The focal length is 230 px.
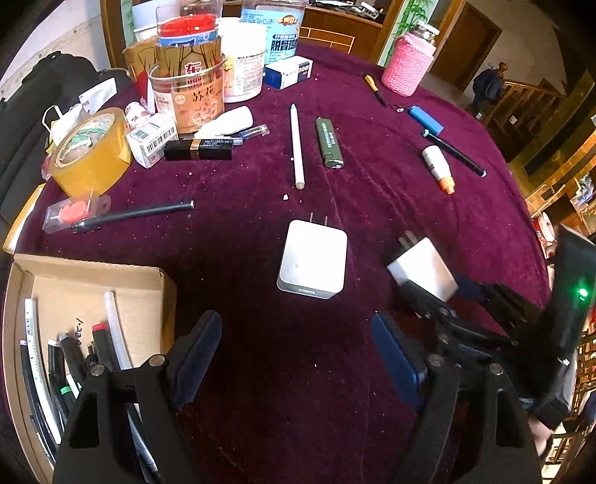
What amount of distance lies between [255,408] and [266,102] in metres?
0.340

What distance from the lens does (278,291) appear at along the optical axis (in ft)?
0.559

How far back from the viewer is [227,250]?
176mm

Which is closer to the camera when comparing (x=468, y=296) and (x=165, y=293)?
(x=165, y=293)

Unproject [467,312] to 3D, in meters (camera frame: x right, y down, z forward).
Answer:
(0.185, 0.068, 0.192)

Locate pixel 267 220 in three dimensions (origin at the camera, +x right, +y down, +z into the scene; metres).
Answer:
(-0.025, -0.025, 0.192)

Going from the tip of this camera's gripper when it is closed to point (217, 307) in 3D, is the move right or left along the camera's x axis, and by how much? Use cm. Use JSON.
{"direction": "left", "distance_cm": 5.8}

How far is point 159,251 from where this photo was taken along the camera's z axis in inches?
6.48

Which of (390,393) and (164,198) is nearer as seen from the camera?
(390,393)

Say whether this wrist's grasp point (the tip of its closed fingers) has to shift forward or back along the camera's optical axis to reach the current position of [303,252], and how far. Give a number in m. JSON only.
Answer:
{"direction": "forward", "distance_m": 0.031}

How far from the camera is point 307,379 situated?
147mm

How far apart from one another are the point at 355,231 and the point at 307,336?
4.01 inches

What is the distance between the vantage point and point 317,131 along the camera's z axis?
24.3 cm

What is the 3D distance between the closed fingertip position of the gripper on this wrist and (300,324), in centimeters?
3.8

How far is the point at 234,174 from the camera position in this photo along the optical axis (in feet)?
0.675

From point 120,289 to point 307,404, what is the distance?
0.168m

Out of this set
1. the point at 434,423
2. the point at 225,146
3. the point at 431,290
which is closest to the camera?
the point at 434,423

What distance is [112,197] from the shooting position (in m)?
0.174

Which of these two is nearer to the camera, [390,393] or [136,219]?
[390,393]

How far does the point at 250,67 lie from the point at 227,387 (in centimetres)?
33.1

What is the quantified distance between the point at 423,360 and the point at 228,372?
12.7 cm

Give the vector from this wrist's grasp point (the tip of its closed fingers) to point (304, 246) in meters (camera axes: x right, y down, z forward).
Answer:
(0.006, -0.037, 0.033)

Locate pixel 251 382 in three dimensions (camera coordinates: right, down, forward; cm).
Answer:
(-3.2, 9.3, 14.0)

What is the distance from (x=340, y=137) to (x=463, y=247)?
20.3 cm

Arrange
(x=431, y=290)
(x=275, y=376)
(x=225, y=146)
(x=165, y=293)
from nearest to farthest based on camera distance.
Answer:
(x=165, y=293) < (x=275, y=376) < (x=431, y=290) < (x=225, y=146)

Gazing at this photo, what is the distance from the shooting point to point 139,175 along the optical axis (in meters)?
0.189

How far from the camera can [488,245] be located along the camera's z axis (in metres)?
0.238
